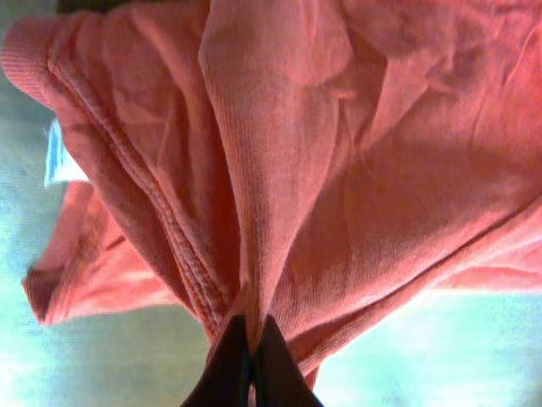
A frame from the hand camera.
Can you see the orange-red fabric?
yep
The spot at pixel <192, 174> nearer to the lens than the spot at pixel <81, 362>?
yep
